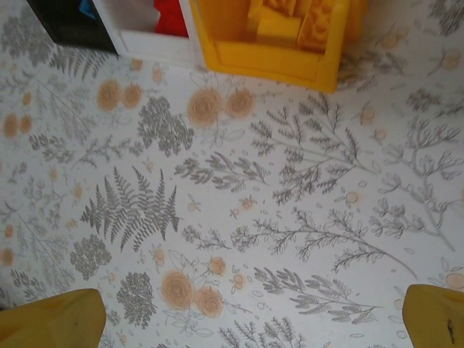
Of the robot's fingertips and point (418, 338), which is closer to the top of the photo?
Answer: the robot's fingertips
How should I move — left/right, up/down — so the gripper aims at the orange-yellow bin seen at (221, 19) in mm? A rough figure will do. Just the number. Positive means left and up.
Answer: [24, 91]
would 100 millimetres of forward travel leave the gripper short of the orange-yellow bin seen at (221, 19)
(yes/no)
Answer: yes
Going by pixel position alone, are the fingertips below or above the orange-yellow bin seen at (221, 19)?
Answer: below
